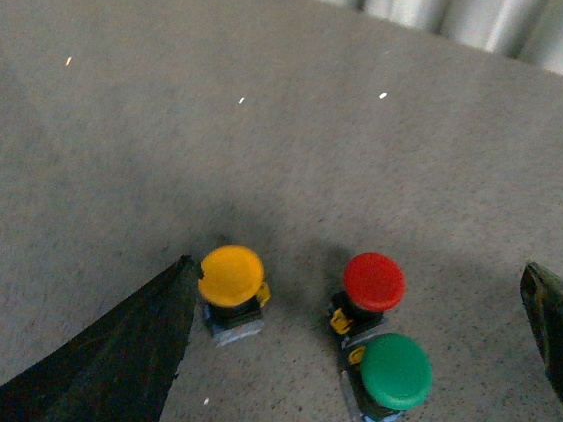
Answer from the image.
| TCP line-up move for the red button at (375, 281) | Right 2.4 centimetres, then down 9.5 centimetres. |
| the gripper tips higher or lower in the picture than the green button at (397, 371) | Higher. |
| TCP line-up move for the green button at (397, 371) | Right 3.1 centimetres, then down 11.2 centimetres. |
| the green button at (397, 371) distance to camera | 20.2 centimetres. |
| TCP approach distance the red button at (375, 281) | 9.8 centimetres. |
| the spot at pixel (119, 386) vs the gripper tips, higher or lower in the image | Lower. |
